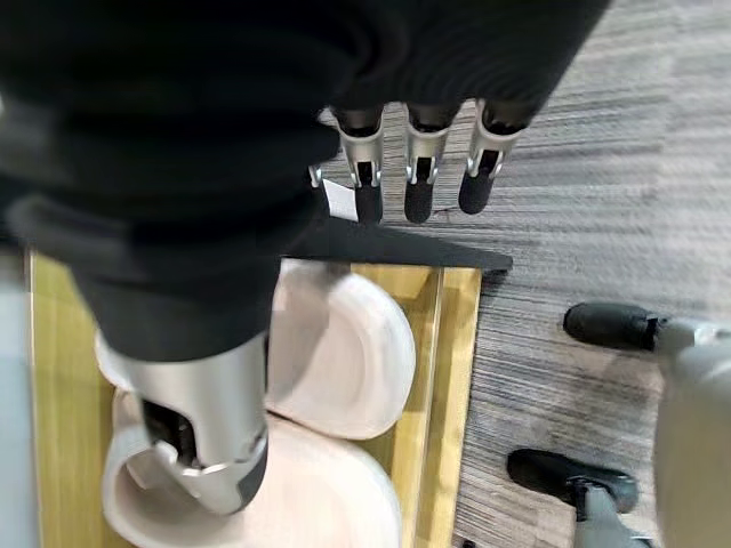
The distance between the lens and the surface at 516,438 is 56.8 centimetres.
The depth of the surface at 89,469 is 25.2 centimetres.
Of the two, the surface at 415,27 and the surface at 205,389, the farther is the surface at 205,389.
In this image, the depth of the surface at 554,483 is roughly 52.1 centimetres.
In this image, the depth of the surface at 219,395 is roughly 7.5 centimetres.
The distance between the lens and the surface at 221,489 is 9.4 centimetres.
